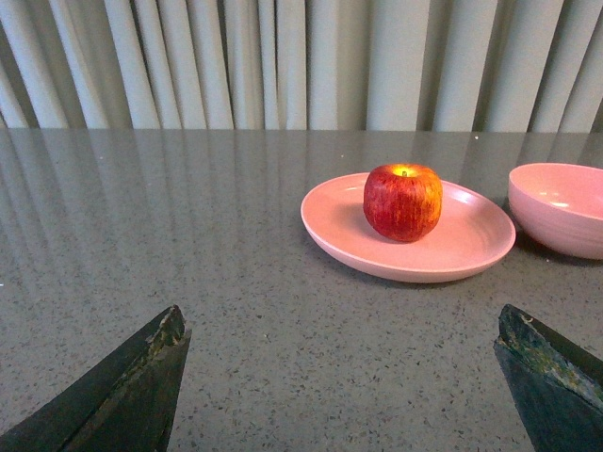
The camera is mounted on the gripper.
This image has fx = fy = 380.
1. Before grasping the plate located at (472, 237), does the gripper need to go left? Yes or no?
no
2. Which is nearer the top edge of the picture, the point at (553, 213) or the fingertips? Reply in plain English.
The point at (553, 213) is nearer the top of the picture than the fingertips.
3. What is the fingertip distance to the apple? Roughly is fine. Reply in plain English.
Distance is 23 centimetres.
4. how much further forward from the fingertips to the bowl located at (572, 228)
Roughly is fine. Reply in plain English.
Around 18 centimetres forward.
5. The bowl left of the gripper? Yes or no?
no
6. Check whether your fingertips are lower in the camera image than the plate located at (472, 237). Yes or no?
Yes.
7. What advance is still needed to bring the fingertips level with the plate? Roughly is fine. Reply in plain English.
Around 23 centimetres to go.
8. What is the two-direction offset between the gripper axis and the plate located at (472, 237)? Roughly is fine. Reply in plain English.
It's 15 centimetres right and 11 centimetres down in the gripper's frame.
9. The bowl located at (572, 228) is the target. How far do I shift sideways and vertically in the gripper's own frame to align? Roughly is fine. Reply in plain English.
The in-plane displacement from the gripper axis to the bowl located at (572, 228) amounts to 21 centimetres right and 8 centimetres down.
